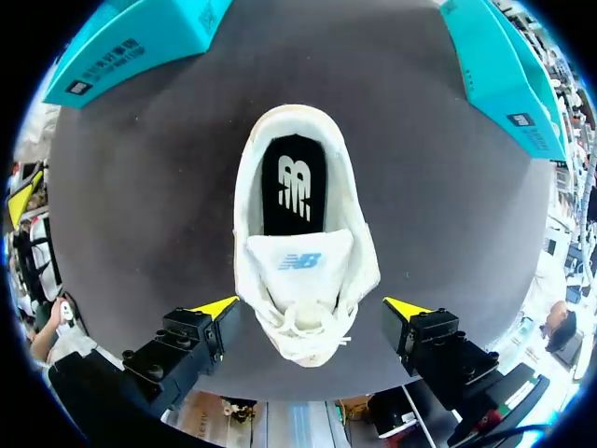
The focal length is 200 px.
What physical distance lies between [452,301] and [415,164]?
0.27 m

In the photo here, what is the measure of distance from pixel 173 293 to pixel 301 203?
23.4 centimetres

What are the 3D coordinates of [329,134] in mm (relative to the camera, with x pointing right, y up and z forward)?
(10, 52, 99)

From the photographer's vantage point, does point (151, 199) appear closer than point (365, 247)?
No

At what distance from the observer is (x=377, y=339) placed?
28.4 cm

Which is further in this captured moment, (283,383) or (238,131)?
(283,383)

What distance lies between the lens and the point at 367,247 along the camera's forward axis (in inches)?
5.07

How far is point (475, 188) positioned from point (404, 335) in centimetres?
30.8

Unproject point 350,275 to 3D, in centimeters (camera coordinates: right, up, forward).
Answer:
(2.8, -3.3, 13.6)

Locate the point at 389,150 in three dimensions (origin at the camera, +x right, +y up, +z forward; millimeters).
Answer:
(95, 96, 212)

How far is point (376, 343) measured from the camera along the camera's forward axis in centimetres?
28.7

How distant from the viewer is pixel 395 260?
24.9 centimetres

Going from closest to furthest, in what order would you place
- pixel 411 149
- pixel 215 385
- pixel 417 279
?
pixel 411 149 → pixel 417 279 → pixel 215 385

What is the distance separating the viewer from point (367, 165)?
215mm

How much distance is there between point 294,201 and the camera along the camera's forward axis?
174mm

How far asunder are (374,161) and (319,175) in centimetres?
8.9

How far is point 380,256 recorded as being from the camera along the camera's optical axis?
0.24 metres

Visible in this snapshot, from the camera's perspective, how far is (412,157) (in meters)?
0.22

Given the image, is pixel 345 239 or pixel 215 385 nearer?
pixel 345 239

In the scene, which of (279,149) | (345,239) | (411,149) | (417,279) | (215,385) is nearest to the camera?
(345,239)

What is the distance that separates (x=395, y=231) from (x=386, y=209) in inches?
1.29

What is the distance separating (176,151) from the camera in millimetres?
184

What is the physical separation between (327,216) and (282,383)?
339mm
